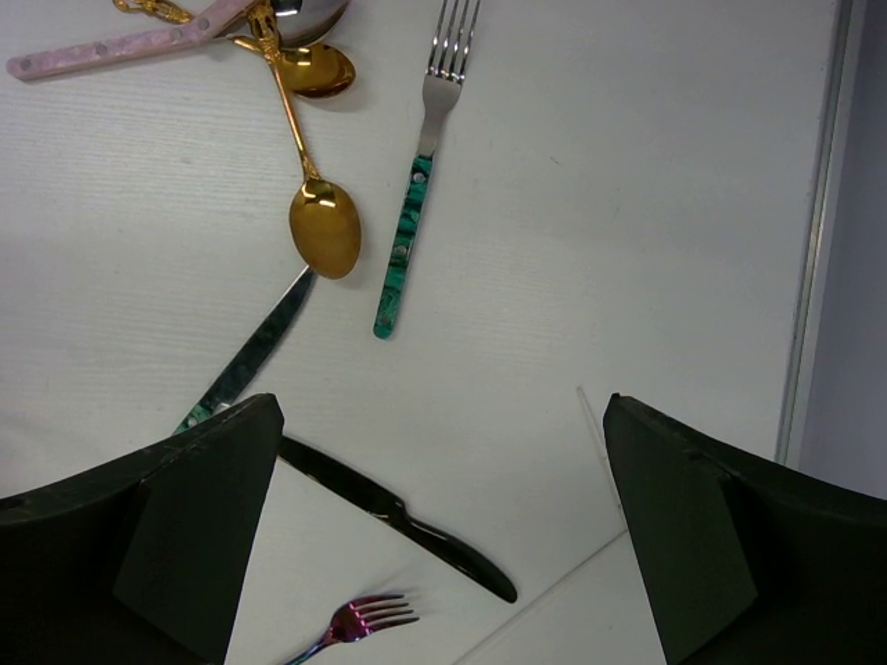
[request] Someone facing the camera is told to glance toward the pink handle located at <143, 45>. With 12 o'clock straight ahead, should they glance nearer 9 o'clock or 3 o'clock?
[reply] 3 o'clock
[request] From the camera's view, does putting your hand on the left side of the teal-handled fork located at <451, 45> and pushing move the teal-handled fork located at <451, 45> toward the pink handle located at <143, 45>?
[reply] no
